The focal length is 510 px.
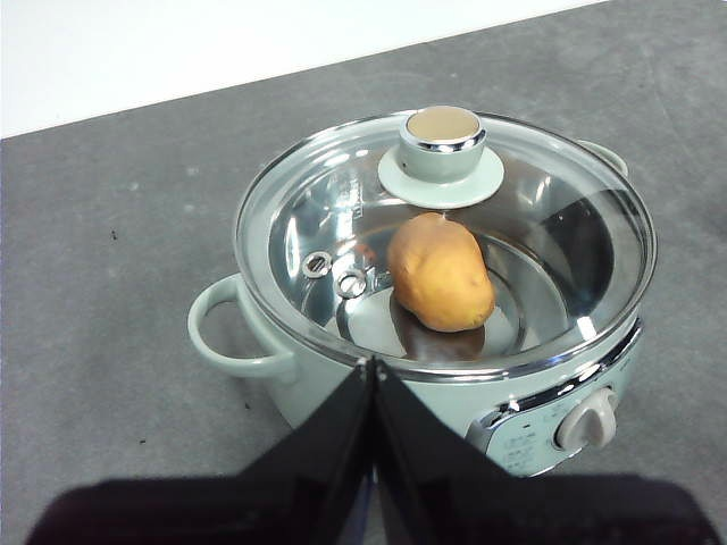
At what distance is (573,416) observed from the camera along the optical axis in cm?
26.0

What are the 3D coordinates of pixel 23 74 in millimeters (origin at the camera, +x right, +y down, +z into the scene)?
(-430, -246, 636)

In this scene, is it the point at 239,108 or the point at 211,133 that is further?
the point at 239,108

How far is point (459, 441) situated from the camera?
89 millimetres

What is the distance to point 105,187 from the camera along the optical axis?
0.586 meters

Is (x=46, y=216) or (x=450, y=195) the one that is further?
(x=46, y=216)

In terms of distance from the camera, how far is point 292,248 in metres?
0.340

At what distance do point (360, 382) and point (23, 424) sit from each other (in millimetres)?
372

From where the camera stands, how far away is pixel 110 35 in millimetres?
650

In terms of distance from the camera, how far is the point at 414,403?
104 mm

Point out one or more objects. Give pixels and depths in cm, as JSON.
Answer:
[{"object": "pot", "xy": [454, 374], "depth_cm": 22.7}, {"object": "potato", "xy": [442, 274], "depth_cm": 31.9}]

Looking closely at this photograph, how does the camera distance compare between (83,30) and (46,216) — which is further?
(83,30)

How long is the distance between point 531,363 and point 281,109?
0.567 meters

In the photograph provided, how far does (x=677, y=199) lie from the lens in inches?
20.74

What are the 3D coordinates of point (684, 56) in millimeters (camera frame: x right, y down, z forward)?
(460, -321, 763)

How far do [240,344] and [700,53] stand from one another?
0.788 metres

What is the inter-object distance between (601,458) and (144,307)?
37.9 centimetres

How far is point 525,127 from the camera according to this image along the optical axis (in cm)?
37.1
